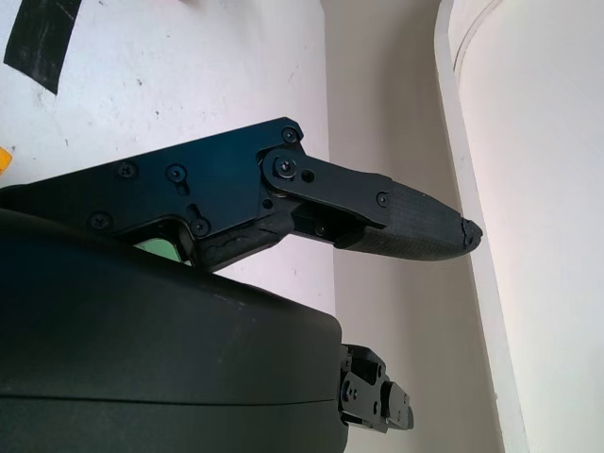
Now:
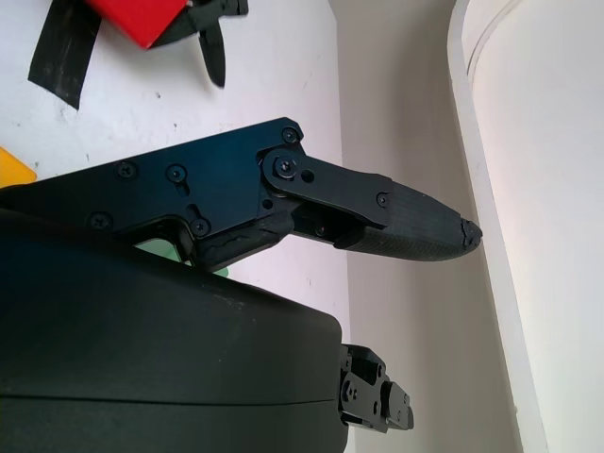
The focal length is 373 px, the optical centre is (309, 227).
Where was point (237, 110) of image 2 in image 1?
[221, 101]
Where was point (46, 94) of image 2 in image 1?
[23, 78]
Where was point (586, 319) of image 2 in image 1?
[565, 309]
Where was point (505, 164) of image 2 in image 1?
[489, 158]
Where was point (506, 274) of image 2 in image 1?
[488, 265]
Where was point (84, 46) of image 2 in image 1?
[62, 31]
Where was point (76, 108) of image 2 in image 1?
[55, 92]
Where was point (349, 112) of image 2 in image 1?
[337, 106]
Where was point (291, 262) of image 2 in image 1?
[276, 253]
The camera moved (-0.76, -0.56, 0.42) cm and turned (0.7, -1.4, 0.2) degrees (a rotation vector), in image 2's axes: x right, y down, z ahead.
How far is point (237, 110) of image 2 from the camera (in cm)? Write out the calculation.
In image 1: (221, 101)
Lens distortion: small
Without the rotation = (221, 101) rotated by (-0.7, 1.4, -0.2) degrees = (230, 107)
Shift in x = 230 − 237 = -7 px, too small to triangulate
Estimated depth ≈ 40.9 cm
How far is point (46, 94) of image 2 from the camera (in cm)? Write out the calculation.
In image 1: (23, 78)
Lens distortion: small
Without the rotation = (23, 78) rotated by (-0.7, 1.4, -0.2) degrees = (38, 87)
Shift in x = 38 − 46 = -8 px, too small to triangulate
Estimated depth ≈ 20.5 cm
